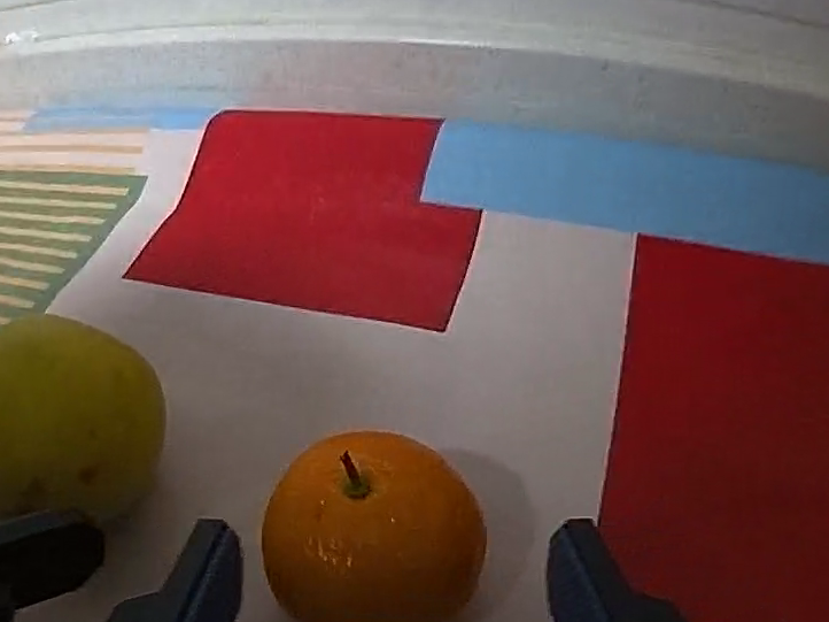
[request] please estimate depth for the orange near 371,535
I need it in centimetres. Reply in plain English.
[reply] The orange near 371,535 appears at a camera distance of 11.2 centimetres.
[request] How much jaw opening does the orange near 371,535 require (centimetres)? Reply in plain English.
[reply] A gripper closing on the orange near 371,535 needs an opening of about 3.9 centimetres.
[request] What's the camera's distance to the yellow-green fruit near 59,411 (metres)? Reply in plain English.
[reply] The range from the camera to the yellow-green fruit near 59,411 is 0.126 metres.
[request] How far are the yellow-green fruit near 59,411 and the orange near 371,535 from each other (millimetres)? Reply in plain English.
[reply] The estimated distance from the orange near 371,535 to the yellow-green fruit near 59,411 is 65 millimetres.
